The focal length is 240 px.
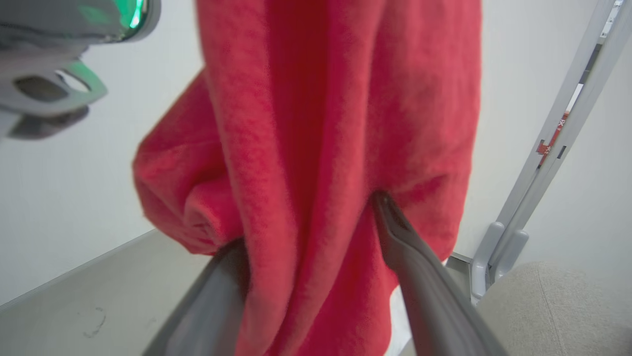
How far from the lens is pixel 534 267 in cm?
42.3

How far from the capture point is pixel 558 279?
372mm

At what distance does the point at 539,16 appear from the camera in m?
0.526

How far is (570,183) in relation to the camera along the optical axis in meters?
0.595

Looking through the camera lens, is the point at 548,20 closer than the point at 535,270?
No

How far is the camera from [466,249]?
30.62 inches

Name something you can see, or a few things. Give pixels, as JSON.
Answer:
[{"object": "hanging red fabric", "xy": [321, 99]}]

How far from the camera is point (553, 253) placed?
0.659 meters

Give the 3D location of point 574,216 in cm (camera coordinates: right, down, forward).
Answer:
(69.6, 10.0, 61.0)

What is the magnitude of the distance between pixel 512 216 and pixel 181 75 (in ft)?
3.377

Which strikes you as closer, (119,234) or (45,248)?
(45,248)

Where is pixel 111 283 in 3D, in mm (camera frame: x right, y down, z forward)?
(-552, 284, 639)

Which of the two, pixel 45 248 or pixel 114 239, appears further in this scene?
pixel 114 239

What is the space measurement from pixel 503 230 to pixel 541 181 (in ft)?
0.556

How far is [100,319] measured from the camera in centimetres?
55.2

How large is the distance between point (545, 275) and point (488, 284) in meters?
0.348

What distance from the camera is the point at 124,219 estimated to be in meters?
0.653

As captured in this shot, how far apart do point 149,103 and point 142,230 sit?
0.371 m
